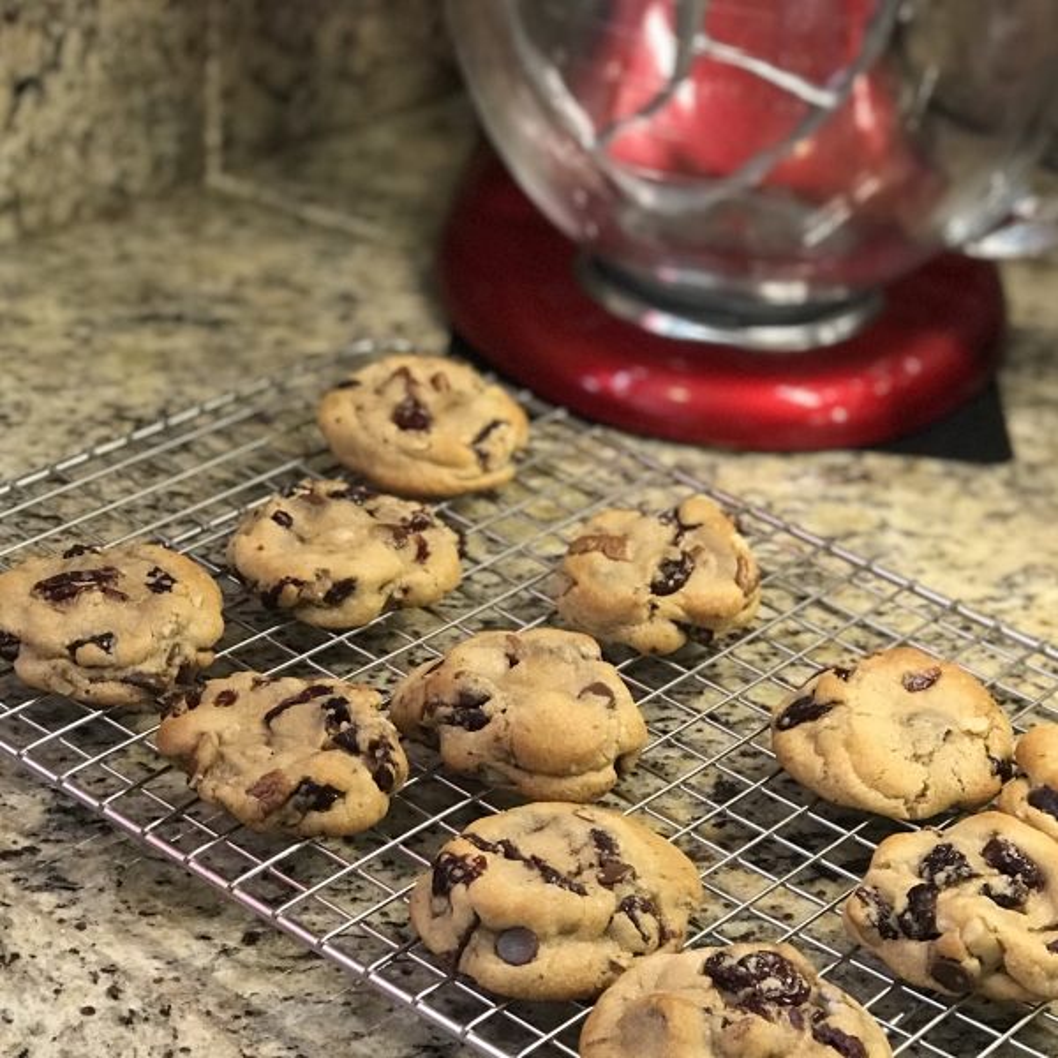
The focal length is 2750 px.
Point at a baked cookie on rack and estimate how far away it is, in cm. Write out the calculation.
Location: (729, 1011)
Endpoints: (595, 1007), (866, 1011)
Size in the image = √((866 − 595)² + (1011 − 1007)²) = 271 px
True size ≈ 6.5 cm
Distance from the camera = focal length × true size ÷ size in the image = 2750 × 6.5 ÷ 271 = 66.0 cm
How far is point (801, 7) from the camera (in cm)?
87.0
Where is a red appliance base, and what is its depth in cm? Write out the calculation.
Location: (699, 376)
Endpoints: (445, 297), (979, 387)
Size in the image = √((979 − 445)² + (387 − 297)²) = 542 px
True size ≈ 18.9 cm
Distance from the camera = focal length × true size ÷ size in the image = 2750 × 18.9 ÷ 542 = 95.9 cm
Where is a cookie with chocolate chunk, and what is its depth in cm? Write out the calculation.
Location: (552, 901)
Endpoints: (411, 912), (700, 887)
Size in the image = √((700 − 411)² + (912 − 887)²) = 290 px
True size ≈ 7.2 cm
Distance from the camera = focal length × true size ÷ size in the image = 2750 × 7.2 ÷ 290 = 68.3 cm
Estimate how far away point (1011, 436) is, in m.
0.987
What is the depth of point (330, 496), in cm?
83.4
